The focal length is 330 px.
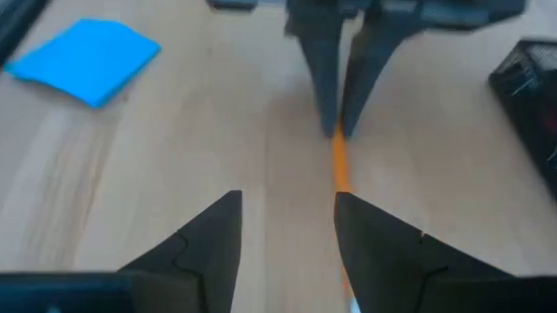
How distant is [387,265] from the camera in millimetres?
72

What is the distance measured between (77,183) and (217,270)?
14.8cm

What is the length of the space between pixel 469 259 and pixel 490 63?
285 millimetres

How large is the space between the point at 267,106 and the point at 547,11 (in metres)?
0.339

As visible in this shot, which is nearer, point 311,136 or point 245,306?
point 245,306

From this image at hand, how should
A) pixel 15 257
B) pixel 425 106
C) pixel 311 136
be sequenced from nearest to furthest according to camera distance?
pixel 15 257 < pixel 311 136 < pixel 425 106

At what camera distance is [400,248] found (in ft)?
0.225

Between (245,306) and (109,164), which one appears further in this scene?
(109,164)

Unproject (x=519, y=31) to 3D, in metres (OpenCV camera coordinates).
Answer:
(0.233, -0.121, 0.325)

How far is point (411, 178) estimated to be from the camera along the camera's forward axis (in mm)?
206

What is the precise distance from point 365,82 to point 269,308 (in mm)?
136

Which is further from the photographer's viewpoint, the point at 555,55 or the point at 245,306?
the point at 555,55

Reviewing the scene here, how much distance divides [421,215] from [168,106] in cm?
17.3

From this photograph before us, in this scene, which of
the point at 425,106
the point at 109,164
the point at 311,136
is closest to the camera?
the point at 109,164

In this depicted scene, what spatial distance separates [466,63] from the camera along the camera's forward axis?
284mm

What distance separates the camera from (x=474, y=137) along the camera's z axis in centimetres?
23.4

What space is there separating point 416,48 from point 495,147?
0.109 metres

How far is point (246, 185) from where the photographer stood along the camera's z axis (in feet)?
0.618

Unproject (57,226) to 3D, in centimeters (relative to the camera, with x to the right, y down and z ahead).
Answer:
(-11.4, 3.6, 16.0)

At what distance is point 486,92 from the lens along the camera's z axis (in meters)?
0.264

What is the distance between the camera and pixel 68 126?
19.7cm

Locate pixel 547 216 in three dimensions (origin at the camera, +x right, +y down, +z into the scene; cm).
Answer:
(16.1, 3.6, 20.2)

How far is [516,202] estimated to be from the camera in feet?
0.674
